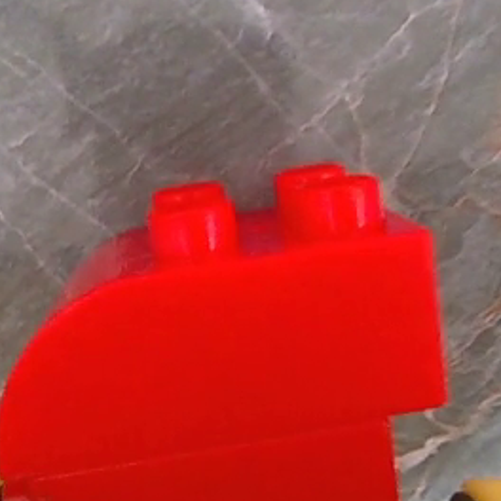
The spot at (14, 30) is 0.0 cm above the work surface.
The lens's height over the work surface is 10.3 cm.
